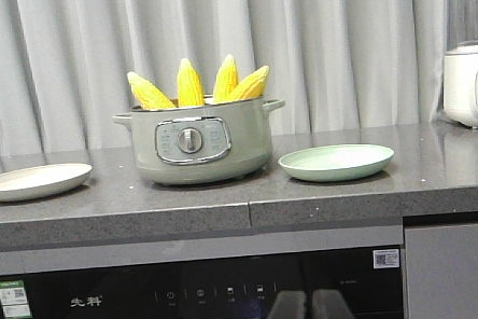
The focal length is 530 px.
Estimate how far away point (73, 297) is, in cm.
85.0
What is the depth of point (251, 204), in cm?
78.4
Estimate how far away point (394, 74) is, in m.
1.349
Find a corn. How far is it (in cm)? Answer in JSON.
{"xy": [192, 95], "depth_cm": 101.5}
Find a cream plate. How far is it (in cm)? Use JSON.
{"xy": [333, 158], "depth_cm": 98.0}
